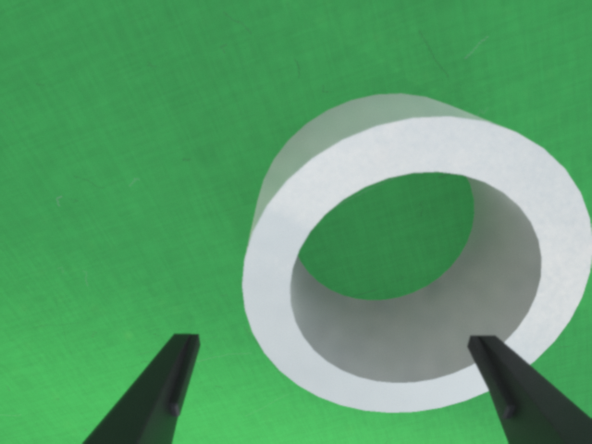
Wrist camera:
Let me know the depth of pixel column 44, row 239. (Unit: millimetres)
Somewhere near 166 mm.
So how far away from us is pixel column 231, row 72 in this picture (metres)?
0.139 m from the camera.
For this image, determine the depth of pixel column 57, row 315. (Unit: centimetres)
18.3 cm from the camera.
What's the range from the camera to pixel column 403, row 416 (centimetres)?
The camera is 21.2 cm from pixel column 403, row 416.
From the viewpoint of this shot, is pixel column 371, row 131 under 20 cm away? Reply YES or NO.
YES.
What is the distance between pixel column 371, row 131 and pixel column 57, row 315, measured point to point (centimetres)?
It's about 16.7 cm.
